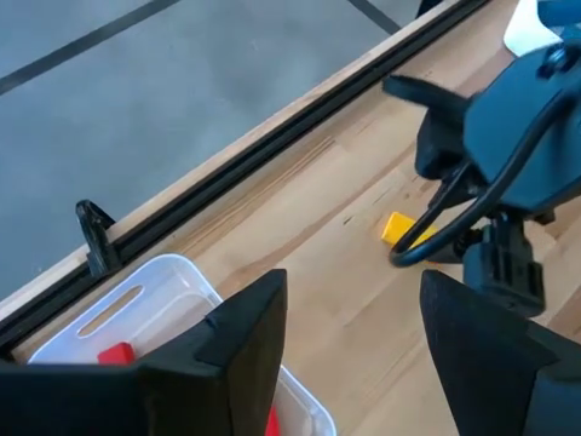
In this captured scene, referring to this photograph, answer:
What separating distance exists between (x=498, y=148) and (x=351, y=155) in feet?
0.895

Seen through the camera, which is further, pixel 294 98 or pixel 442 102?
pixel 294 98

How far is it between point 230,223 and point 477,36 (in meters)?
0.417

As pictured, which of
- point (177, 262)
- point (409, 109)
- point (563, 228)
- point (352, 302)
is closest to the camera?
point (177, 262)

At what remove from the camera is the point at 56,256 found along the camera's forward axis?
133.6 cm

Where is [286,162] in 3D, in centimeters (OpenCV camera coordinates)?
(-0.4, -6.1, 44.0)

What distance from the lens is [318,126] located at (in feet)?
1.506

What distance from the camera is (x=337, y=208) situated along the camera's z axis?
1.372 feet

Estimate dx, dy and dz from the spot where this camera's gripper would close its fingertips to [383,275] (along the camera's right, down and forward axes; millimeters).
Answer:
(74, 38, 280)

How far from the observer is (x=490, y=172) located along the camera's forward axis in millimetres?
179

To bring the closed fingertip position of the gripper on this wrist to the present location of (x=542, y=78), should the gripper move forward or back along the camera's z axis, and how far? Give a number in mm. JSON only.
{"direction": "forward", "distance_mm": 46}

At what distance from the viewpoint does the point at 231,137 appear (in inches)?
59.20

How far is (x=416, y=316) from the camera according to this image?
37.2 cm

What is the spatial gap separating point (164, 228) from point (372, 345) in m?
0.233

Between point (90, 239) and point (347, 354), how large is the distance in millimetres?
257

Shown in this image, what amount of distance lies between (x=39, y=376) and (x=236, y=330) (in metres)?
0.036

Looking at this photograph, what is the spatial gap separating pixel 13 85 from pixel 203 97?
0.730m

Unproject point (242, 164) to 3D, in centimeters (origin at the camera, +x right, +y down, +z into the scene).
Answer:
(-4.9, -5.7, 42.0)

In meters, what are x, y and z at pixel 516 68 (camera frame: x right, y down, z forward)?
(0.098, -0.065, 0.162)

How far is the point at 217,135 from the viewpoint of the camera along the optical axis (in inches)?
59.46

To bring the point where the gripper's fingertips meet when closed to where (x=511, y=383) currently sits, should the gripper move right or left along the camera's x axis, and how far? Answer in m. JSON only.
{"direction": "right", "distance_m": 0.018}

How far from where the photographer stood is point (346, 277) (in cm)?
38.9

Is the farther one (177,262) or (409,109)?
(409,109)

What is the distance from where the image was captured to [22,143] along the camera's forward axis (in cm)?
150.1

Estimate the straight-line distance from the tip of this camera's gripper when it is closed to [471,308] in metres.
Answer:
0.035

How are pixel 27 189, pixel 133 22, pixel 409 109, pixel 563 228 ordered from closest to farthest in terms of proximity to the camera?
pixel 563 228 < pixel 409 109 < pixel 27 189 < pixel 133 22

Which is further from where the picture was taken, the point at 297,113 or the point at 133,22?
the point at 133,22
